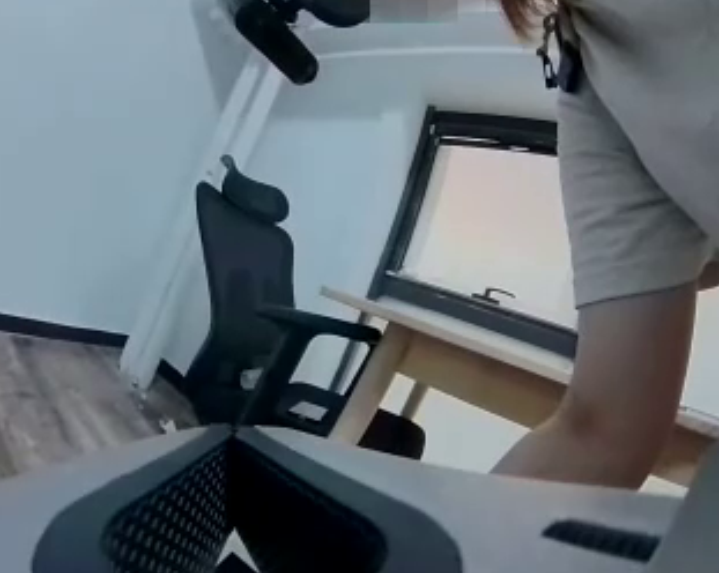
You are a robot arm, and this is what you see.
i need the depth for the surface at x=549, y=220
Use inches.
About 62.2 inches

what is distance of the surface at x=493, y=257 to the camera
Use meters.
About 1.632 meters

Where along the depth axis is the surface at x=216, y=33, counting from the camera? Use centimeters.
About 161.6 centimeters

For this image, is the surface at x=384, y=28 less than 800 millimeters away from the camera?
No

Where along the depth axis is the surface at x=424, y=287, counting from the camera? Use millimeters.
About 1660 millimeters

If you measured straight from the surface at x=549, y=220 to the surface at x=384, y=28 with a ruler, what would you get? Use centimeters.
About 115.7 centimeters

